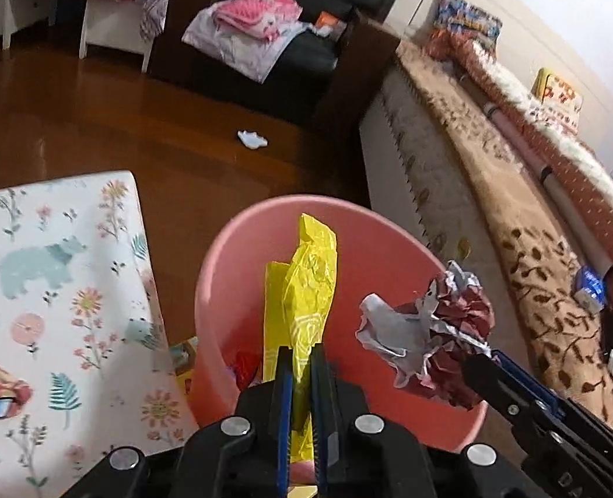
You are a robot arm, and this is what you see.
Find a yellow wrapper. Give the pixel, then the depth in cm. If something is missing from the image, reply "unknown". (x=303, y=280), 12.9 cm
